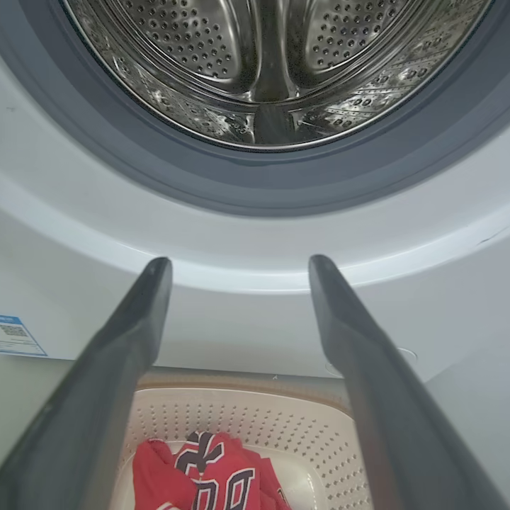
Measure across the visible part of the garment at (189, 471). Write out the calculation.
Actual size ≈ 15.6 cm
Edges: (133, 471), (273, 471)
Size in the image = 273 - 133 = 140 px
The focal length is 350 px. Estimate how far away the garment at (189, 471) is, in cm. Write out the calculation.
Distance = focal length * actual size / size in the image = 350 * 15.6 / 140 = 39.0 cm
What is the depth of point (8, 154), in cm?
25.1
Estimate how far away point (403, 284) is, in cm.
32.0
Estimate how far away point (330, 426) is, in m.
0.37
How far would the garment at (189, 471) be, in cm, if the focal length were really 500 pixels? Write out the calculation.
Distance = focal length * actual size / size in the image = 500 * 15.6 / 140 = 55.7 cm
